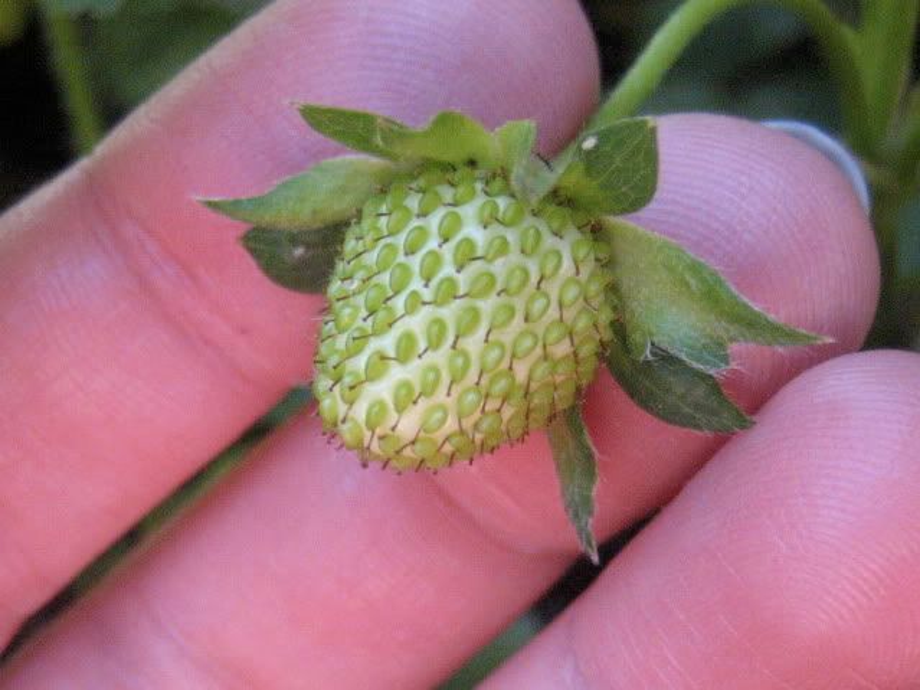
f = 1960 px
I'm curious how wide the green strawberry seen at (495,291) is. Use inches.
0.9 inches

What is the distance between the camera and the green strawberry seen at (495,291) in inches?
5.2 inches or so.

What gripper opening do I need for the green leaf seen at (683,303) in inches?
Best guess: 0.3 inches.

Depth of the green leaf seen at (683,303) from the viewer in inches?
Roughly 5.1 inches from the viewpoint.

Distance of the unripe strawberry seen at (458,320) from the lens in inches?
5.2 inches.

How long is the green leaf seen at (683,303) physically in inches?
Maybe 0.6 inches.

